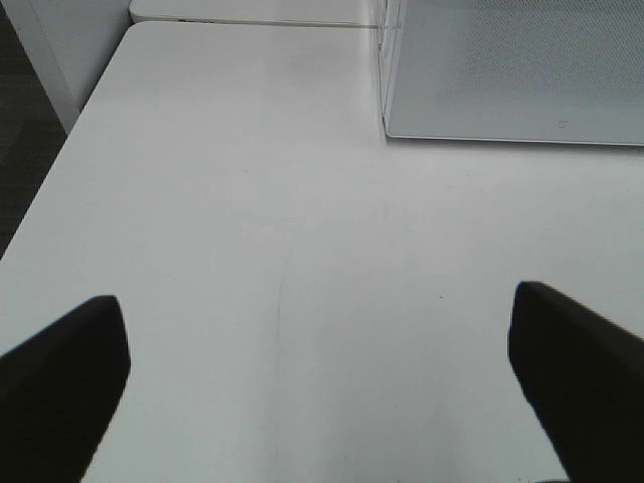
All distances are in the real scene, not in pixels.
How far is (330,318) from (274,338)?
0.049m

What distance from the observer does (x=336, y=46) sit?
673 mm

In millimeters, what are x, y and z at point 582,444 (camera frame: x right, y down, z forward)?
(50, 43, 96)

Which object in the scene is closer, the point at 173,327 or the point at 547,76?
the point at 173,327

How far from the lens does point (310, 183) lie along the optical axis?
19.99 inches

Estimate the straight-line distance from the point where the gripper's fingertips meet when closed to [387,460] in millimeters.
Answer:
260

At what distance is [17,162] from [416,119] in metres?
1.634

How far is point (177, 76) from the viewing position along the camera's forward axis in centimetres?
62.6

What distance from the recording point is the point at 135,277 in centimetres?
43.2

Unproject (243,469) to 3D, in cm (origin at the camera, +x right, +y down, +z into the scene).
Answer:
(-5.2, 16.7, 33.6)

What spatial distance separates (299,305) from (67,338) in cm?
32.5

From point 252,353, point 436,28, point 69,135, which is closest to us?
point 252,353

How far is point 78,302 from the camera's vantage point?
41.6 centimetres

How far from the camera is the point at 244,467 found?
1.102 ft

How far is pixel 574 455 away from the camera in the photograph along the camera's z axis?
9.9 cm

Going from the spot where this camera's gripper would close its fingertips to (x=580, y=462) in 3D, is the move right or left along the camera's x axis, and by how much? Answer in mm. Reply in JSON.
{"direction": "right", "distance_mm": 50}

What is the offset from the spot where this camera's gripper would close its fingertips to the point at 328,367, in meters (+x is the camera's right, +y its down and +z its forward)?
(0.007, 0.082, 0.261)

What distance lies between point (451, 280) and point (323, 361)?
135mm

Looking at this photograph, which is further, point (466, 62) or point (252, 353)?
point (466, 62)

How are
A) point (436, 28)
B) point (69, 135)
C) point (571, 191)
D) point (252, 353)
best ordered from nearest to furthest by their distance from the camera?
1. point (252, 353)
2. point (436, 28)
3. point (571, 191)
4. point (69, 135)

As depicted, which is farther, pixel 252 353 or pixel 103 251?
pixel 103 251

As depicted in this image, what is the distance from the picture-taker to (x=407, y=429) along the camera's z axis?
1.158 feet

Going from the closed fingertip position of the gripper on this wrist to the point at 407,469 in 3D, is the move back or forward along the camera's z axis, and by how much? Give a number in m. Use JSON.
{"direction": "forward", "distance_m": 0.216}

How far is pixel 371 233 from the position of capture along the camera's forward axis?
1.530ft

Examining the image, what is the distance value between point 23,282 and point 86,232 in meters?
0.065

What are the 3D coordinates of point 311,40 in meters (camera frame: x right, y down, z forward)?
(-0.012, -0.245, 0.682)

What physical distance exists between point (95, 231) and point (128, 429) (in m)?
0.192
